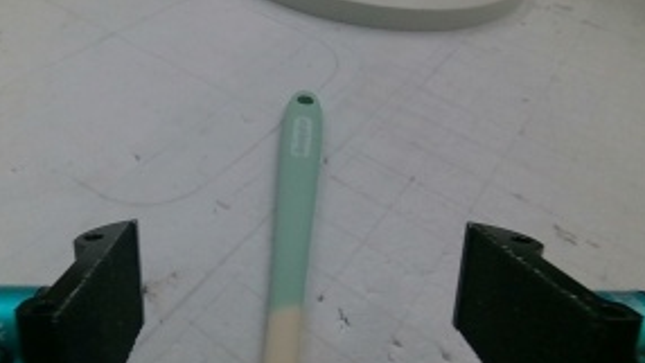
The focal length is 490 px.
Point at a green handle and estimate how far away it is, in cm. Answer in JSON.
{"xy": [301, 143], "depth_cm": 18.4}
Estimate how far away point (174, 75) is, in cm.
21.8
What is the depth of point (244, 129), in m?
0.20
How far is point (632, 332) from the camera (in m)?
0.07
